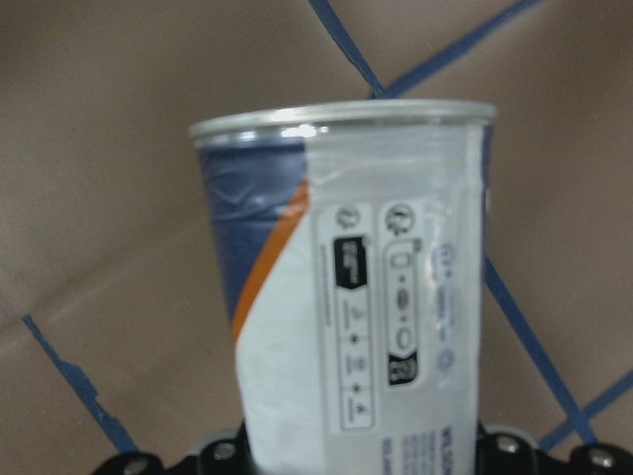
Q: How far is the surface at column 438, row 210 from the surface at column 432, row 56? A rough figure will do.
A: approximately 0.23 meters
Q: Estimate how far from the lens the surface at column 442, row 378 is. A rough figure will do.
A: approximately 0.09 meters
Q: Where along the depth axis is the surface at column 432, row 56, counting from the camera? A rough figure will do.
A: approximately 0.28 meters
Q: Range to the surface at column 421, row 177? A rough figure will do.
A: approximately 0.09 meters
